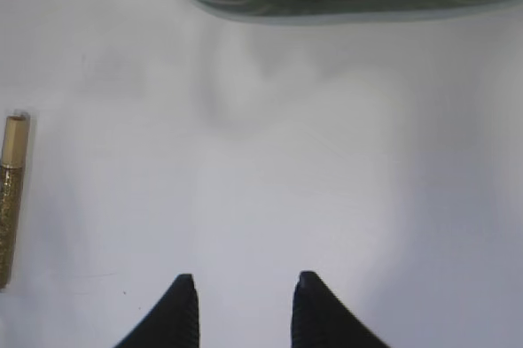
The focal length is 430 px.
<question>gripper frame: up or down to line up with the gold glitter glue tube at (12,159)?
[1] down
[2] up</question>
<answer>[1]</answer>
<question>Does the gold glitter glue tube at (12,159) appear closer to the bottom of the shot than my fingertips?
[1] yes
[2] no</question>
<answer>[2]</answer>
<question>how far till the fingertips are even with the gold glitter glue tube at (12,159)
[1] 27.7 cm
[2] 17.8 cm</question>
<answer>[2]</answer>
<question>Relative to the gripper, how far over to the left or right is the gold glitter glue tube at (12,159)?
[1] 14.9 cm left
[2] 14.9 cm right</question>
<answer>[1]</answer>
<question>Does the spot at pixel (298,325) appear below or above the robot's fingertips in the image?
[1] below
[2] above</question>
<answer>[1]</answer>
